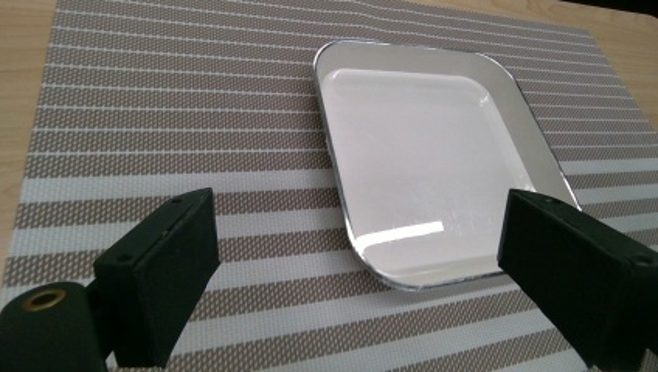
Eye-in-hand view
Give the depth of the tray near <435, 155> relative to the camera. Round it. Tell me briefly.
Seen from the camera, the tray near <435, 155> lies at a depth of 21 cm.
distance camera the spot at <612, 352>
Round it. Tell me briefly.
The depth of the spot at <612, 352> is 7 cm.
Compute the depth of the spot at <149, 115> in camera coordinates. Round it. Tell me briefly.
The camera is separated from the spot at <149, 115> by 17 cm.
